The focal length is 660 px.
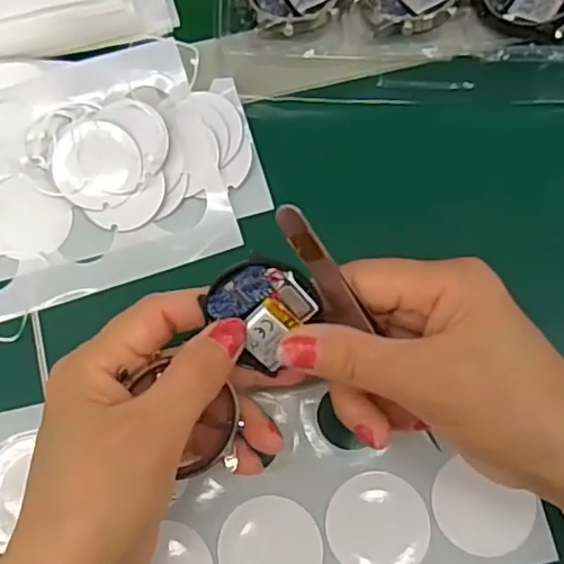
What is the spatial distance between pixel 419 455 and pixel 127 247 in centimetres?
16.2

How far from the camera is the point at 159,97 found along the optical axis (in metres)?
0.33

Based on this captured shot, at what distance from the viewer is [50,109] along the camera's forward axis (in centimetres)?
31.6

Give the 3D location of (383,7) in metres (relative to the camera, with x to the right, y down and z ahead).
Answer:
(0.049, -0.136, 0.340)

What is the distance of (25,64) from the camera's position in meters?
0.32

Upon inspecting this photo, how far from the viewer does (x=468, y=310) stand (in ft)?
0.74

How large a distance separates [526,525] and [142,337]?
180 mm

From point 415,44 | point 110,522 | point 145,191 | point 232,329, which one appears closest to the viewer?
point 110,522

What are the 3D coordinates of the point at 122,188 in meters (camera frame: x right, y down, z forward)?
(-0.077, -0.043, 0.310)

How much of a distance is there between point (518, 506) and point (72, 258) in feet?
0.74

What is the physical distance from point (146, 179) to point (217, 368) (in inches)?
4.70

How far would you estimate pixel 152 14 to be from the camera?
1.148ft

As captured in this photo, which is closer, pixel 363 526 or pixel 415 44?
pixel 363 526

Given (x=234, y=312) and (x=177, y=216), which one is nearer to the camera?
(x=234, y=312)

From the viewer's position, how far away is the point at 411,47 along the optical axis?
0.34 meters

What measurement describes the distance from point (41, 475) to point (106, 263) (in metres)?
0.12

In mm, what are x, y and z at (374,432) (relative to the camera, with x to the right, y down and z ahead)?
(32, 55, 238)

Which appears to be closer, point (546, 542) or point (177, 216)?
point (546, 542)

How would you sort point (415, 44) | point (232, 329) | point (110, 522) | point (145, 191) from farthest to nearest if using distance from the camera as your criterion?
point (415, 44), point (145, 191), point (232, 329), point (110, 522)

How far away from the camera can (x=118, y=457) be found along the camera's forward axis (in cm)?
20.3

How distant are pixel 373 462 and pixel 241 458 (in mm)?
65

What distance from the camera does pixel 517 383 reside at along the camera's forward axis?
0.22 metres

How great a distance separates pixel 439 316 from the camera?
230 millimetres
